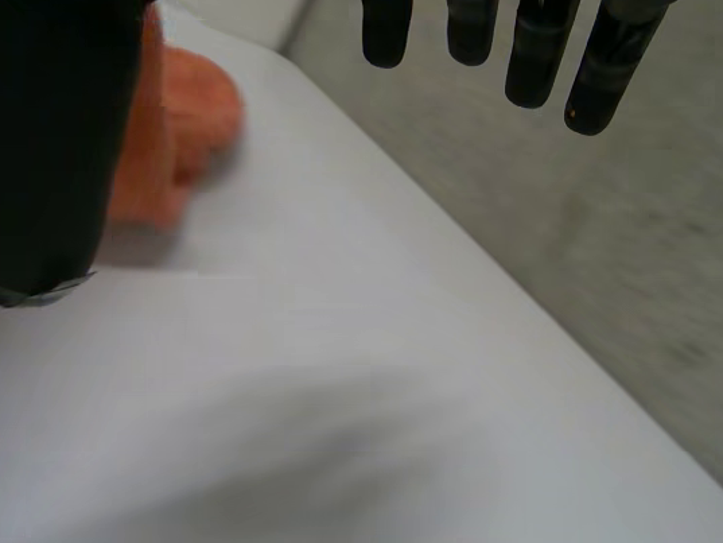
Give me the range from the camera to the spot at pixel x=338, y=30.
84 cm
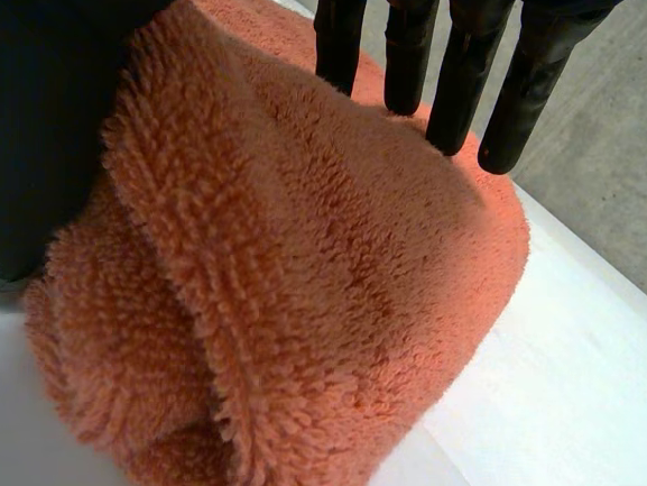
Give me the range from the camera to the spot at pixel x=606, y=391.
22 cm
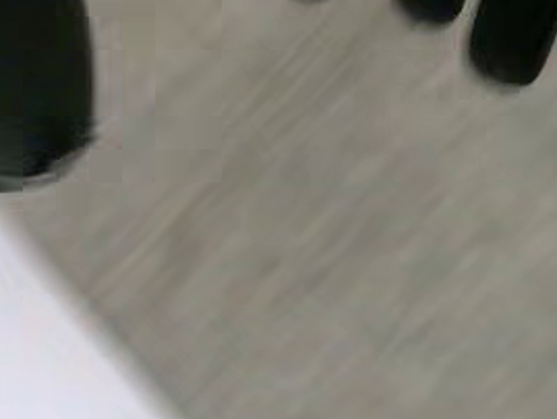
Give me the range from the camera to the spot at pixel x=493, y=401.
61 cm
